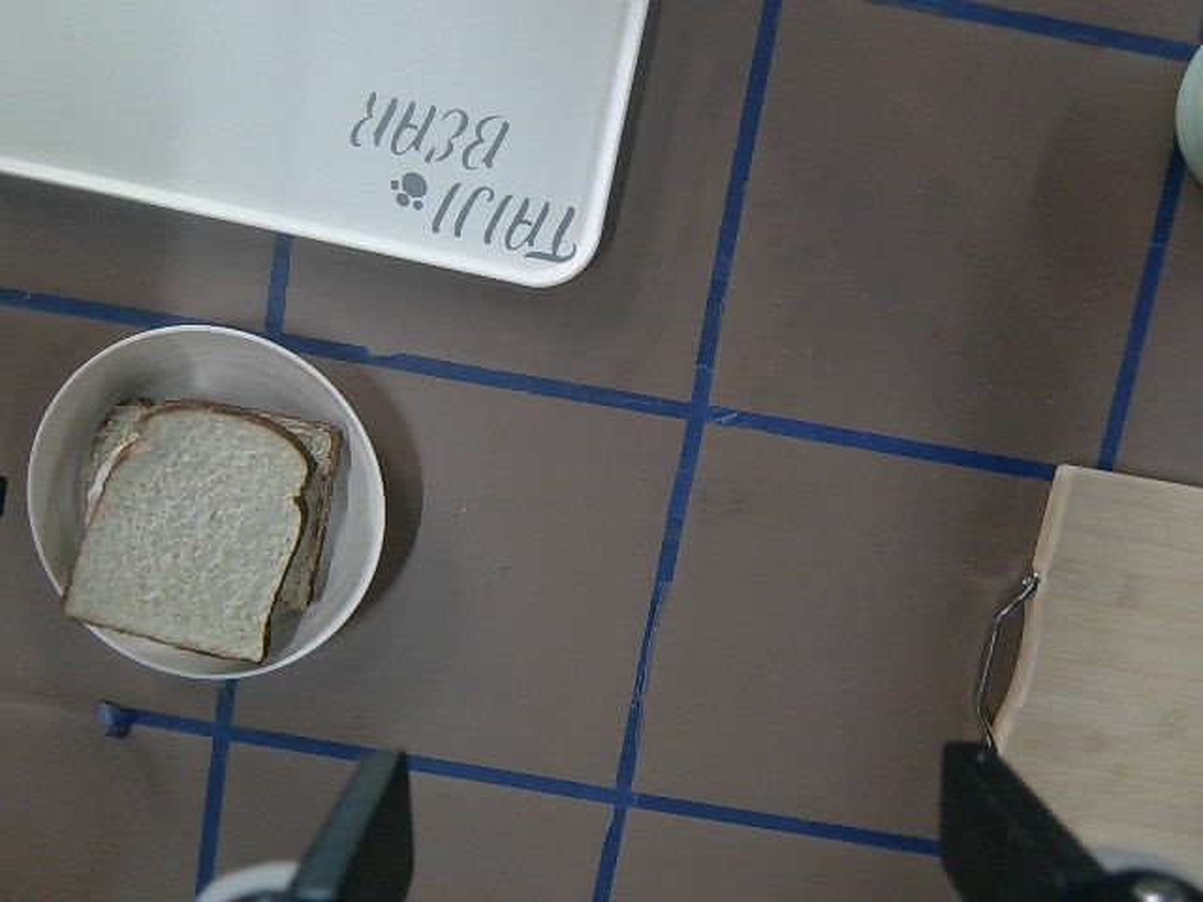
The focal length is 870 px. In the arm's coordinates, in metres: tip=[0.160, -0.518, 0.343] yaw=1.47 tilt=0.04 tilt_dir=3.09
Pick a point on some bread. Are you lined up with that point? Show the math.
Bread: at (198, 521)
Where the gripper would land: (629, 507)
Offset right in the picture ≈ -0.234 m
Offset up in the picture ≈ 0.004 m
Picture right, in the arm's axes = (cos(yaw), sin(yaw)) = (cos(1.47), sin(1.47)) = (0.101, 0.995)
Picture up, in the arm's axes = (-sin(yaw), cos(yaw)) = (-0.995, 0.101)
Move = offset right × picture right + offset up × picture up = -0.234 × (0.101, 0.995) + 0.004 × (-0.995, 0.101) = (-0.028, -0.232) m
Target = tip + move = (0.160, -0.518) + (-0.028, -0.232) = (0.132, -0.750) m
Length of the move = √((-0.028)² + (-0.232)²) = 0.234 m
Lined up (within 0.02 m)? 0.234 ≥ 0.02, so no
